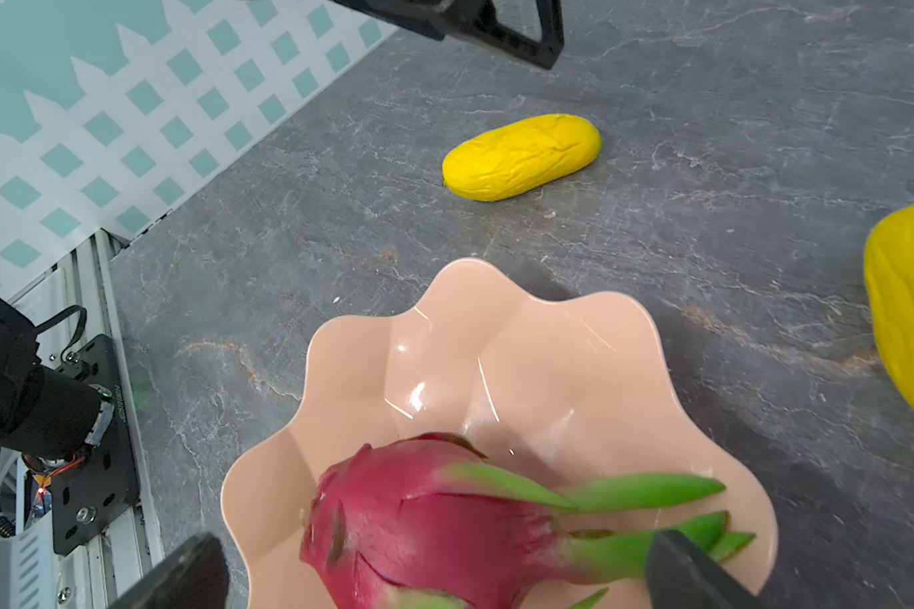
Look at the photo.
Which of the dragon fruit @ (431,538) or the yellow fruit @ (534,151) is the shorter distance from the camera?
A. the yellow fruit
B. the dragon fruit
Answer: B
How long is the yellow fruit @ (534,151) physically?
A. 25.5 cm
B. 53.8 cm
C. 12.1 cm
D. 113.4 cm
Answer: C
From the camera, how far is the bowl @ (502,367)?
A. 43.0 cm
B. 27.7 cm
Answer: B
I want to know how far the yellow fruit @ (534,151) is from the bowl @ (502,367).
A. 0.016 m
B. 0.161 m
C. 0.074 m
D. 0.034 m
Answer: B
